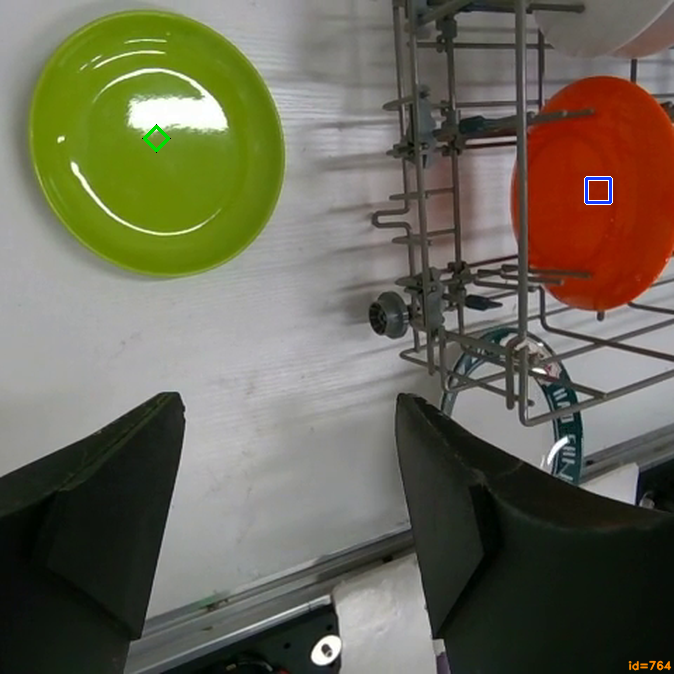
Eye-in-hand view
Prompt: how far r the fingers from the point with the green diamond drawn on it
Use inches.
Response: 10

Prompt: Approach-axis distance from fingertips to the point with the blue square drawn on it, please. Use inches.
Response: 8

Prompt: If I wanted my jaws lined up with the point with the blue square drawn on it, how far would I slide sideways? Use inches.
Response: 7 to the right

